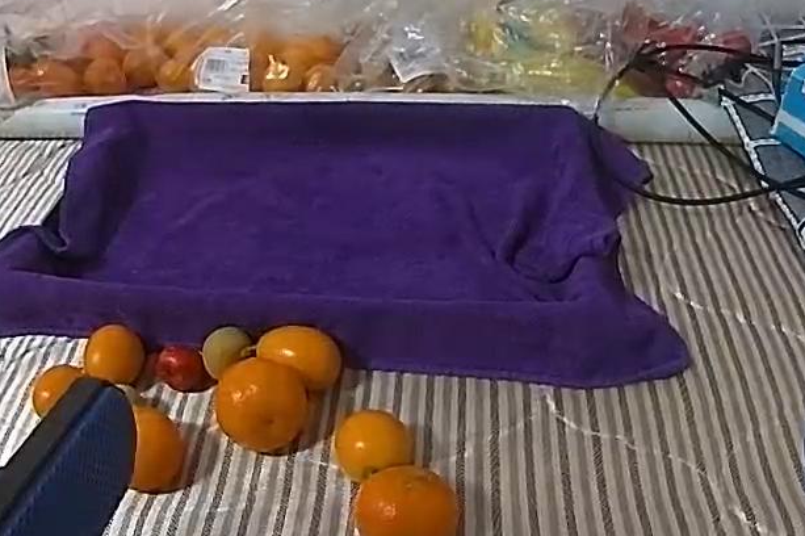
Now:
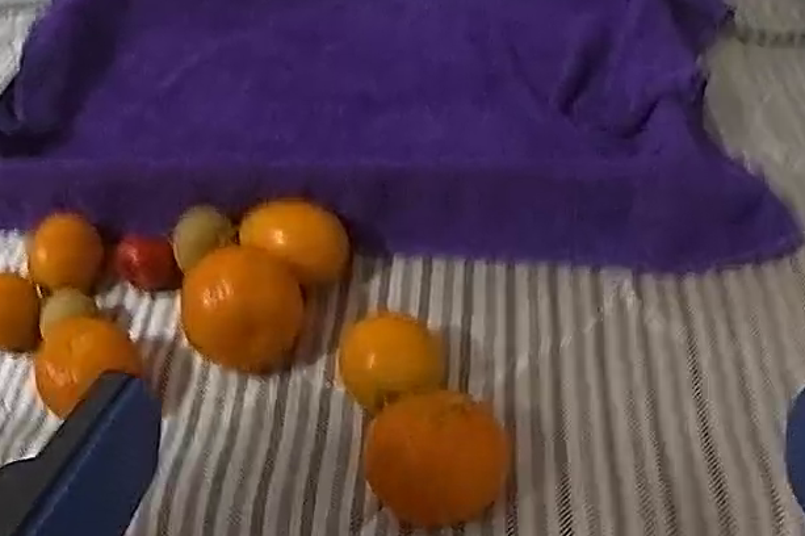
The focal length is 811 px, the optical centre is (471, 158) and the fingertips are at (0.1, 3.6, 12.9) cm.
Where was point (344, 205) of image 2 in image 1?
[337, 331]
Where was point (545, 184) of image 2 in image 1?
[490, 320]
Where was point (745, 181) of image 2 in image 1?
[646, 318]
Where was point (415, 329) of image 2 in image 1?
[391, 421]
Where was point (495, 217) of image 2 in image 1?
[451, 343]
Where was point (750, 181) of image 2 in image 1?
[651, 318]
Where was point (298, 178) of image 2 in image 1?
[299, 309]
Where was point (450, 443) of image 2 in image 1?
[415, 503]
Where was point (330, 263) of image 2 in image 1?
[326, 373]
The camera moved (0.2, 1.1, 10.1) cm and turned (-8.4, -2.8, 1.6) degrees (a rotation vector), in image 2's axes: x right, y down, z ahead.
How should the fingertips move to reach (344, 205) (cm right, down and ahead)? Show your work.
In image 1: (337, 331)
Lens distortion: too large to triangulate
Estimated depth ≈ 30.7 cm
Right of the camera = (x − centre x) × depth / focal length = (344 − 471) × 30.7 / 811 = -4.8 cm
Down from the camera = (y − centre y) × depth / focal length = (205 − 158) × 30.7 / 811 = 1.8 cm
From the fingertips = (right, down, depth) − fingertips = (-4.8, 1.8, 30.7) − (0.1, 3.6, 12.9) = (-4.9, -1.8, 17.8) cm
Would the fingertips close on that exact spot? no
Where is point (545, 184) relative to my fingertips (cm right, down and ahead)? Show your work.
In image 1: (490, 320)
Lens distortion: too large to triangulate
Estimated depth ≈ 29.3 cm
Right of the camera = (x − centre x) × depth / focal length = (545 − 471) × 29.3 / 811 = 2.7 cm
Down from the camera = (y − centre y) × depth / focal length = (184 − 158) × 29.3 / 811 = 0.9 cm
From the fingertips = (right, down, depth) − fingertips = (2.7, 0.9, 29.3) − (0.1, 3.6, 12.9) = (2.6, -2.7, 16.4) cm
Would the fingertips close on that exact spot? no
